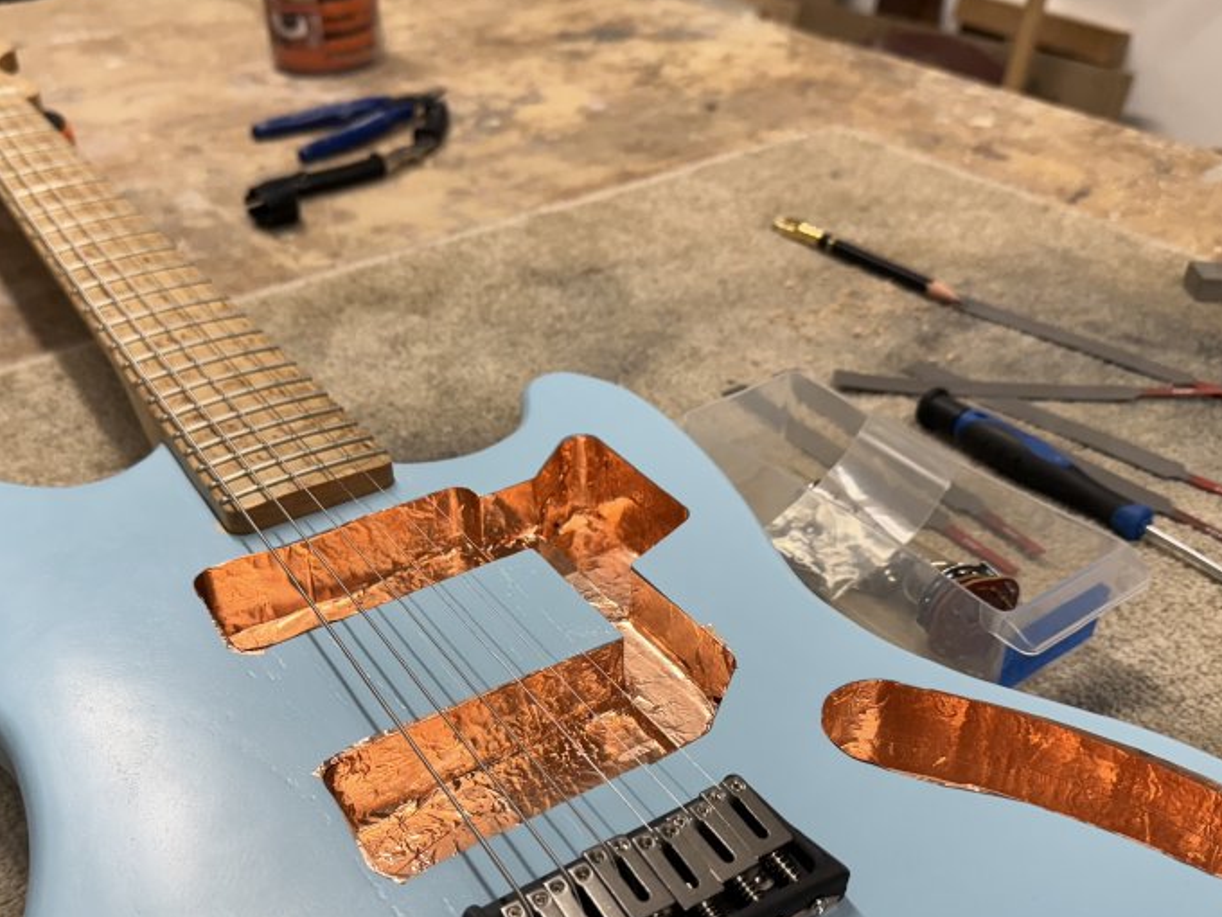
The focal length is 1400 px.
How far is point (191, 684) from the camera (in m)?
0.377
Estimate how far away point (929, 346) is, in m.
0.592
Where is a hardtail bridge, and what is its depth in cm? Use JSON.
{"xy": [653, 916], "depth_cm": 32.4}
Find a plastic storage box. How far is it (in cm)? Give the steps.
Location: (915, 533)
Opposite edges: (692, 410), (1095, 626)
Span in the image = sqrt((1095 - 692)^2 + (626 - 410)^2) = 457 px
Physical span ≈ 15.5 cm
Distance from the camera = focal length * physical span / span in the image = 1400 * 15.5 / 457 = 47.5 cm
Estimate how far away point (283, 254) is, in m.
0.663
